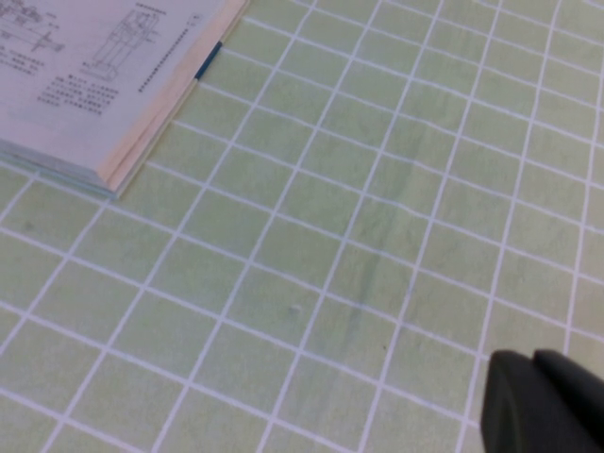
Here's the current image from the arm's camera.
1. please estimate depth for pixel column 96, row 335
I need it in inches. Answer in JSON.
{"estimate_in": 12.1}
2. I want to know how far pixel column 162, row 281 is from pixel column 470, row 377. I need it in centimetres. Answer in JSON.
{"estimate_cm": 18.4}
